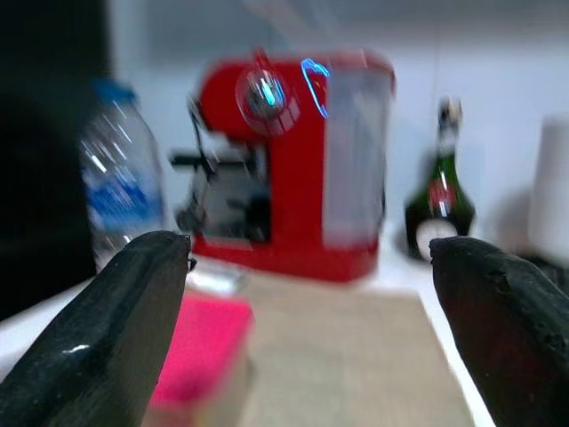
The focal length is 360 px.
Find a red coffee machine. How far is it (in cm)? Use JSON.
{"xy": [293, 160], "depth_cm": 42.9}
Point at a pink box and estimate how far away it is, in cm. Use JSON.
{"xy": [200, 351], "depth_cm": 17.9}
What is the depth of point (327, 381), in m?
0.27
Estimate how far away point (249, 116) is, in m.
0.43
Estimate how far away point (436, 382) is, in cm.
26.9
